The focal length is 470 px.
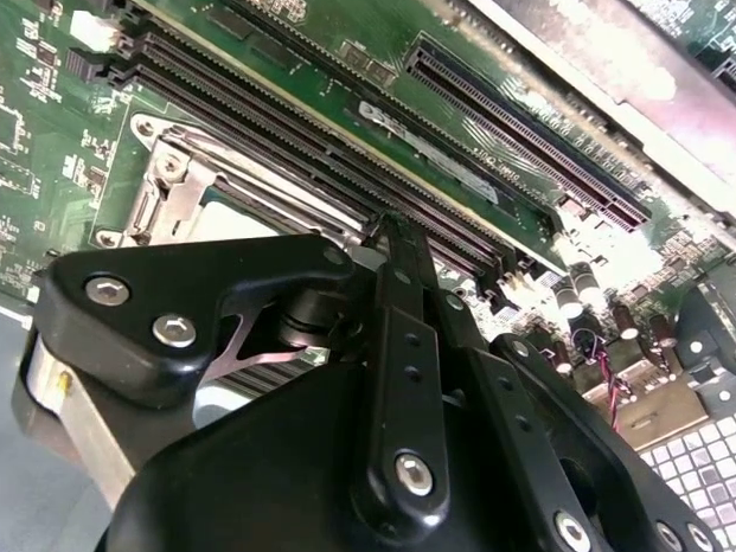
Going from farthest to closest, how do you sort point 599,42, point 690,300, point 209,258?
1. point 690,300
2. point 209,258
3. point 599,42

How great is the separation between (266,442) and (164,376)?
0.059 ft

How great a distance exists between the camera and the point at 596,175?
0.459 ft

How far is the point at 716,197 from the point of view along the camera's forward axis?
0.242 ft

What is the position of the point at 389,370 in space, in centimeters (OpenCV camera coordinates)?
(0.4, 1.6, 8.2)

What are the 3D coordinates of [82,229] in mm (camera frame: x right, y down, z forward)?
(-113, -18, 183)

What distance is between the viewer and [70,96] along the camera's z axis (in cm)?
14.8

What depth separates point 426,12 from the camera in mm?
123

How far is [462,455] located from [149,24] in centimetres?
13.6

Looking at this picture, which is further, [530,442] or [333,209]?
[333,209]

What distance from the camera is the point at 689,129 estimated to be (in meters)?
0.068

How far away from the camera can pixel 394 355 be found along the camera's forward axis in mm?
86

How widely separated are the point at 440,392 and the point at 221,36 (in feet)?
0.302

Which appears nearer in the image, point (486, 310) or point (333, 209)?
point (333, 209)

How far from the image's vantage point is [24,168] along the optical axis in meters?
0.167

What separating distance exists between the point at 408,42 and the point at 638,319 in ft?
0.454

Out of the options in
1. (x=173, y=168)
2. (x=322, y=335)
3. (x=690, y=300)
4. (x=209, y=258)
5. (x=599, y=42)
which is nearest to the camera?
(x=599, y=42)

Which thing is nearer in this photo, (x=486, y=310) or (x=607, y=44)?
(x=607, y=44)

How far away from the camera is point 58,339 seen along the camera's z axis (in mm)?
71

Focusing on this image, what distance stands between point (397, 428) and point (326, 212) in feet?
0.348

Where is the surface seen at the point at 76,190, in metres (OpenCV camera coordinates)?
(-0.108, -0.032, 0.171)

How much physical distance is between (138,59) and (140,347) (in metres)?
0.103

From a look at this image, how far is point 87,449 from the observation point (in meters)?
0.072
